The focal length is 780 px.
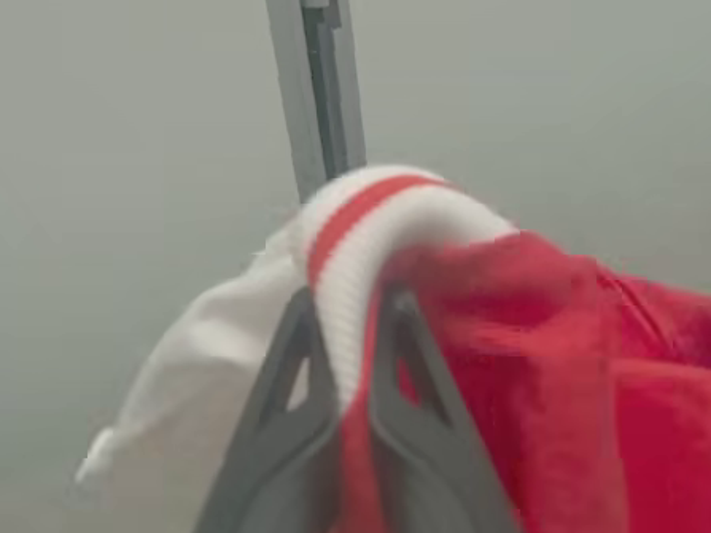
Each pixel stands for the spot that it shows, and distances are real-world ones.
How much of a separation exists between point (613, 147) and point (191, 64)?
0.475m

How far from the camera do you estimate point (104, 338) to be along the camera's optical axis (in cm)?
62.9

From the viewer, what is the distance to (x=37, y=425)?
627 millimetres

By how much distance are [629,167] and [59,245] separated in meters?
0.599

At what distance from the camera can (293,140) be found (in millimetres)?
653

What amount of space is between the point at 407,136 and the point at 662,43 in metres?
0.316

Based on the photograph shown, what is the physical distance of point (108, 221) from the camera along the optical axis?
598mm

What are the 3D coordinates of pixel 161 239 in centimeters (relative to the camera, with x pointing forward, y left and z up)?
(62.5, 15.5, 2.2)

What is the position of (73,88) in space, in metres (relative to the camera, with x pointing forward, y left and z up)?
(0.551, 0.199, 0.126)

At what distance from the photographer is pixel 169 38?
572 mm

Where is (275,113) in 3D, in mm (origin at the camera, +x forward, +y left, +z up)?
(636, 65, 125)

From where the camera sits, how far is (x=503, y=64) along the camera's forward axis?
73.1 centimetres

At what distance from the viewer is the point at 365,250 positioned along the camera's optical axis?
4.35 inches

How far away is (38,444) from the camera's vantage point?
0.630 m

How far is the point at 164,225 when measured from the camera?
2.041ft

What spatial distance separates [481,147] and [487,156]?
14mm
